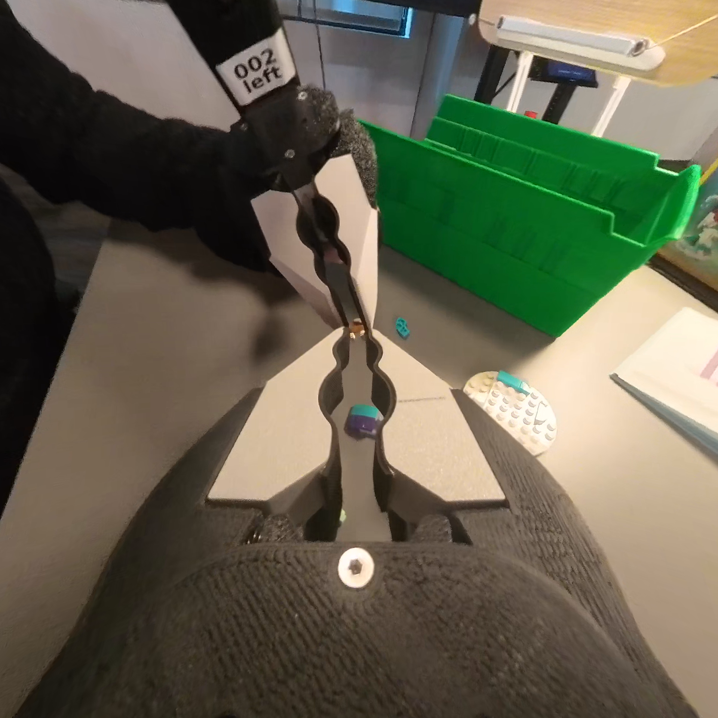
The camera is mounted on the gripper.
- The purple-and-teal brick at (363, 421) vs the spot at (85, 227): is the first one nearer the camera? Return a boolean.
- True
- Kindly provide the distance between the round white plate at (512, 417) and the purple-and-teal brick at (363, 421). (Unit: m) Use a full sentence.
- Measured point to point, the round white plate at (512, 417) and the purple-and-teal brick at (363, 421) are 0.099 meters apart.
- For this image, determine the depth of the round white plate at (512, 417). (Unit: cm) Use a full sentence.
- The z-distance from the camera to the round white plate at (512, 417) is 19.8 centimeters.
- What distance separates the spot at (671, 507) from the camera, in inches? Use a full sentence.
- From the lens, the spot at (671, 507) is about 7.0 inches away.
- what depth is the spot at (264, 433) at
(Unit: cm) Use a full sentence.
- The distance from the camera to the spot at (264, 433) is 8.0 centimeters.
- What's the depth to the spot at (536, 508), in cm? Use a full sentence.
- The estimated depth of the spot at (536, 508) from the camera is 6.3 centimeters.
